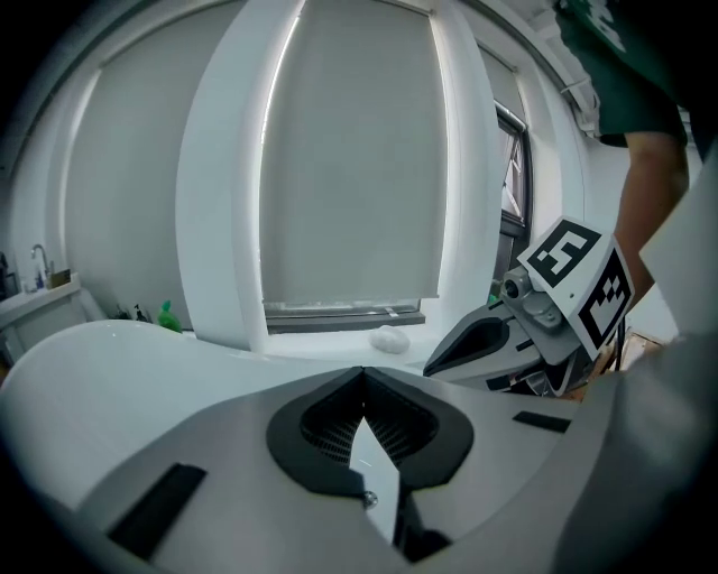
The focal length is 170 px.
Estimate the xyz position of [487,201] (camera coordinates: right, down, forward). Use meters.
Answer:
(0.452, -0.308, 0.485)

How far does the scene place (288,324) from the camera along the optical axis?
2.451 ft

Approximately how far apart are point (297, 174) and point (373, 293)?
0.53 meters

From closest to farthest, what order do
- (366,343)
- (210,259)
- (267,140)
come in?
(210,259) < (267,140) < (366,343)

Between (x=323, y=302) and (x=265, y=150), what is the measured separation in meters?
0.61

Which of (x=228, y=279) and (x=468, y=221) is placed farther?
(x=468, y=221)

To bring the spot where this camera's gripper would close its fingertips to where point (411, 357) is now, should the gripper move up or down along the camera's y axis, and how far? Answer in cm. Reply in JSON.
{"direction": "down", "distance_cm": 23.8}

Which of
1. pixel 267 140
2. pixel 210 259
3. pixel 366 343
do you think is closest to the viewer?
pixel 210 259

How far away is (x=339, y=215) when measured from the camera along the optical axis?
1.915ft

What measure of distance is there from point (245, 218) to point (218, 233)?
0.10 m

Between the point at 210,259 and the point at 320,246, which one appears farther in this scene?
the point at 320,246

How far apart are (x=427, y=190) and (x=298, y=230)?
0.54 metres

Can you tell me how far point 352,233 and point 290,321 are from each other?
0.51 m

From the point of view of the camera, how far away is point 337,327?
80.4 cm

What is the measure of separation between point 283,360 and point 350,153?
72.2 cm

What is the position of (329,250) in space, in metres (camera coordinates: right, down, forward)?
(-0.118, -0.134, 0.608)

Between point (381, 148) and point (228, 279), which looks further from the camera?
point (381, 148)

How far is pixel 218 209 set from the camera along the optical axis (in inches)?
13.92

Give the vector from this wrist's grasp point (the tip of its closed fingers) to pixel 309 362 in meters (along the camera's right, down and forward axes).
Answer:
(-0.153, 0.157, 0.324)

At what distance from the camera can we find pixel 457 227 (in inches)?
24.92

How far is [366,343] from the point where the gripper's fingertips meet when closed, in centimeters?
64.8

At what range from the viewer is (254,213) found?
489 mm

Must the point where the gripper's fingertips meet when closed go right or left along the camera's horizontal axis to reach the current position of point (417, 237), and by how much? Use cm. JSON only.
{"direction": "right", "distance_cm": 22.6}

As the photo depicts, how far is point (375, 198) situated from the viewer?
0.59m

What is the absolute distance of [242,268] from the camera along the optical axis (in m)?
0.45

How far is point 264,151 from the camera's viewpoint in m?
0.46

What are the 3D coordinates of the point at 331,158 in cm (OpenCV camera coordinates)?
(-10.7, -46.2, 51.8)
